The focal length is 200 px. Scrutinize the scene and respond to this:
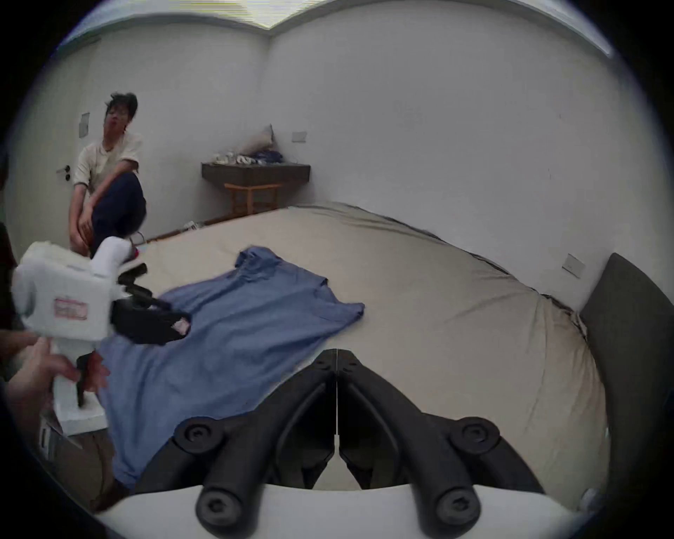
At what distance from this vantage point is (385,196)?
123.6cm

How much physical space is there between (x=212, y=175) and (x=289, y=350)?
1723 mm

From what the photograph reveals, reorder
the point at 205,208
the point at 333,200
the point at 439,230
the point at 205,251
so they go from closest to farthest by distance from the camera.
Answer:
the point at 205,251, the point at 439,230, the point at 333,200, the point at 205,208

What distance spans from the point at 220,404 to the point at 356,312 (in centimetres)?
34.9

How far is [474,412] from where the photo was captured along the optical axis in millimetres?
262

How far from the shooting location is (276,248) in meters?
0.69

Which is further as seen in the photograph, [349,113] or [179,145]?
[179,145]

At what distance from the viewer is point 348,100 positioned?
108.7cm

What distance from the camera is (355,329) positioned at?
43.2 centimetres

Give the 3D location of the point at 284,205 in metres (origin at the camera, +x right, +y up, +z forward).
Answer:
(-0.502, 0.619, 1.825)

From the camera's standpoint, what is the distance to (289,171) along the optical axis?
135.4 cm

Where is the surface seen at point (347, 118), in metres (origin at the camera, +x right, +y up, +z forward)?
(0.072, 1.081, 1.157)

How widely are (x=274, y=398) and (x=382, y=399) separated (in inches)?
1.62

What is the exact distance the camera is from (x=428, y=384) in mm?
326

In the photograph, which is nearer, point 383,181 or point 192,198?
point 383,181

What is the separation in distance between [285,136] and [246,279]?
1.61m

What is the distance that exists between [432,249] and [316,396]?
40.13 inches

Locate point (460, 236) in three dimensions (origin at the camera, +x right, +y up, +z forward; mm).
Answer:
(736, 198, 1037)

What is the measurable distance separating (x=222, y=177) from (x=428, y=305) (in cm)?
159.7

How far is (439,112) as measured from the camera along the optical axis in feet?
2.68

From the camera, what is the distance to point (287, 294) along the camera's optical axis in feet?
1.63

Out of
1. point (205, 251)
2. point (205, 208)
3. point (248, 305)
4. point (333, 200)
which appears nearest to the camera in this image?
point (248, 305)
